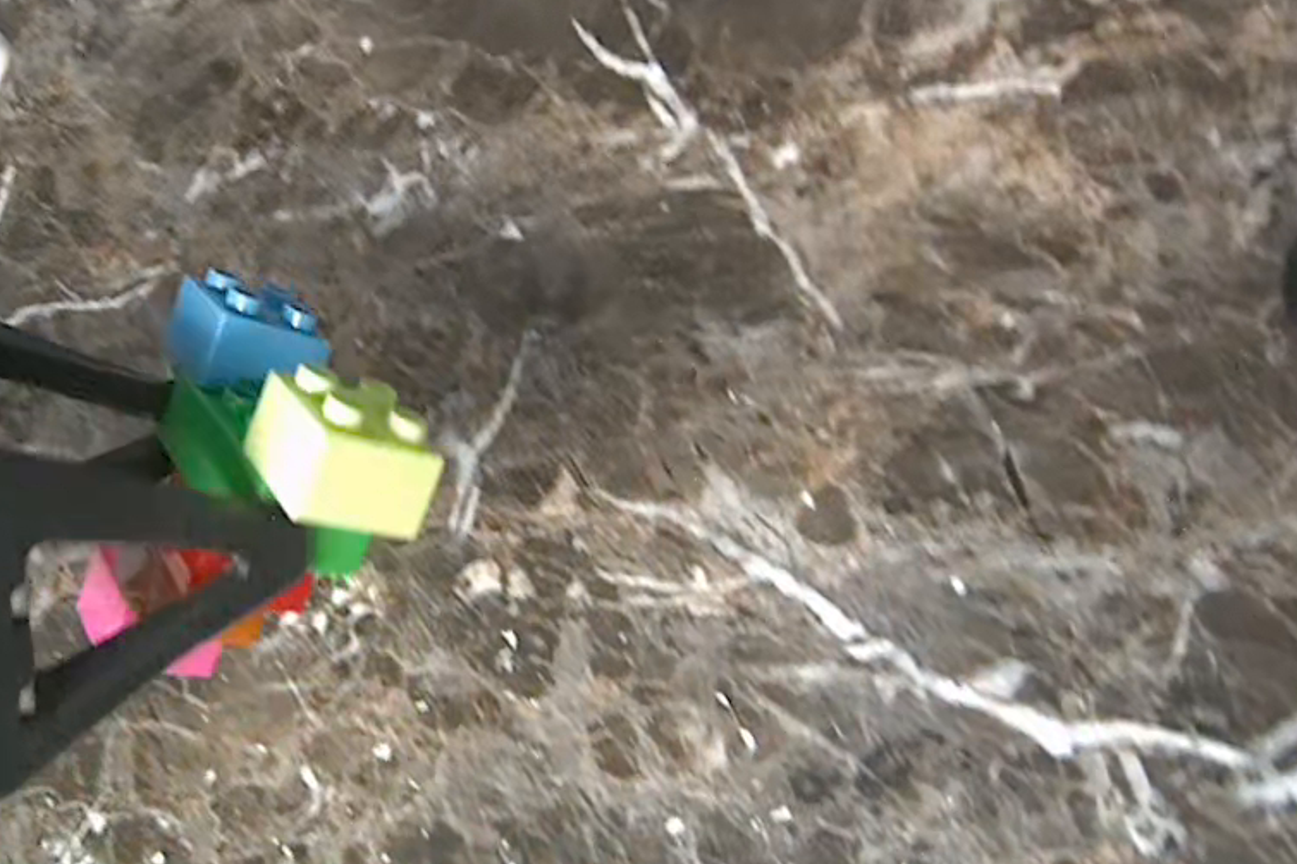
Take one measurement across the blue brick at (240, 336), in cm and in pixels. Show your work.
Physical size ≈ 4.2 cm
Endpoints: (173, 317), (326, 362)
Size in the image = √((326 - 173)² + (362 - 317)²) = 159 px
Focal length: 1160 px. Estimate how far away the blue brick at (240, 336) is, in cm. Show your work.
Distance from the camera = focal length · physical size / size in the image = 1160 · 4.2 / 159 = 30.6 cm
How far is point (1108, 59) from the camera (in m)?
0.334
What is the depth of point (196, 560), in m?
0.261
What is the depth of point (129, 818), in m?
0.408
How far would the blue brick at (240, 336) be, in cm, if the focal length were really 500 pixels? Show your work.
Distance from the camera = focal length · physical size / size in the image = 500 · 4.2 / 159 = 13.2 cm
